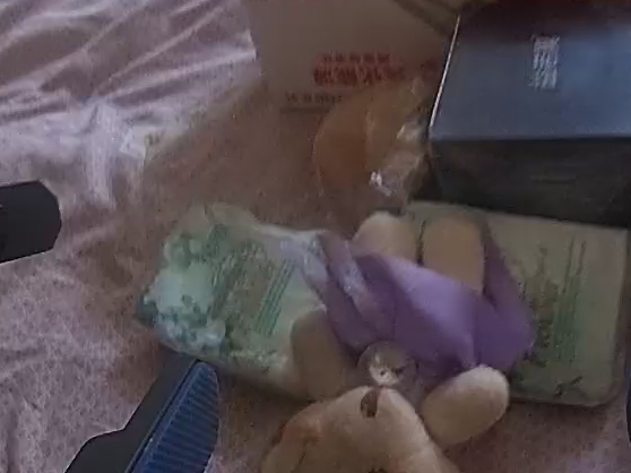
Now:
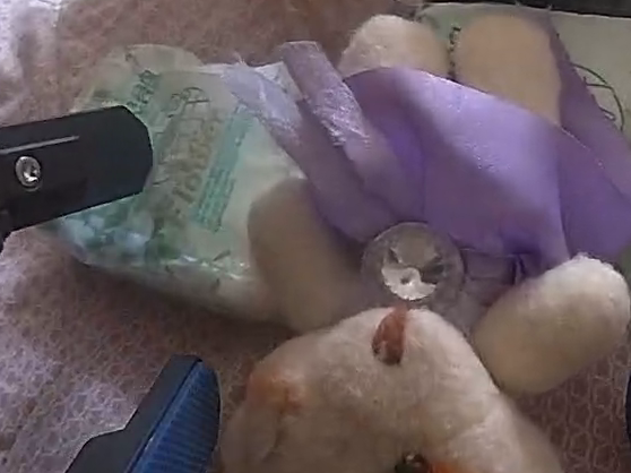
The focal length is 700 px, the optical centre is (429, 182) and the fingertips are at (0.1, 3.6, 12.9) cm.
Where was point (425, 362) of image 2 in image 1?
[388, 416]
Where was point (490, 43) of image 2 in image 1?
[443, 235]
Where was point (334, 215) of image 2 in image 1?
[343, 333]
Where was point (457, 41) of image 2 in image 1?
[424, 230]
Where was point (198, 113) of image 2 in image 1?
[257, 260]
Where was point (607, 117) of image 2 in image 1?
[515, 283]
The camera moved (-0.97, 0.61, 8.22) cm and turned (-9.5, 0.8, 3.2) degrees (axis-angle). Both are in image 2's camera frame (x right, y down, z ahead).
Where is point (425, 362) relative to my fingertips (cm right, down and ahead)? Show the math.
Same point in image 1: (388, 416)
Lens distortion: too large to triangulate
Estimated depth ≈ 9.2 cm
Right of the camera = (x − centre x) × depth ÷ focal length = (425 − 429) × 9.2 ÷ 700 = -0.1 cm
Down from the camera = (y − centre y) × depth ÷ focal length = (362 − 182) × 9.2 ÷ 700 = 2.4 cm
Offset = (right, down, depth) − fingertips = (-0.1, 2.4, 9.2) − (0.1, 3.6, 12.9) = (-0.2, -1.2, -3.7) cm
Between the fingers? no
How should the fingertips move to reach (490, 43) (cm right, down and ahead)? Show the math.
Same point in image 1: (443, 235)
Lens distortion: small
Without the rotation = (443, 235) rotated by (9.5, -0.8, -3.2) degrees = (433, 118)
Shift in y = 118 − 43 = 75 px
Pixels from centre = 118 − 182 = -64 px
Depth = (focal length × move down − pixels from centre × move ahead) ÷ shift = (700 × 0.61 − (-64) × 8.22) ÷ 75 = (427 − (-526.08)) ÷ 75 = 953.08 ÷ 75 = 12.7 cm
Right of the camera = (x − centre x) × depth ÷ focal length = (490 − 429) × 12.7 ÷ 700 = 1.1 cm
Down from the camera = (y − centre y) × depth ÷ focal length = (43 − 182) × 12.7 ÷ 700 = -2.5 cm
Offset = (right, down, depth) − fingertips = (1.1, -2.5, 12.7) − (0.1, 3.6, 12.9) = (1.0, -6.1, -0.2) cm
Between the fingers? no
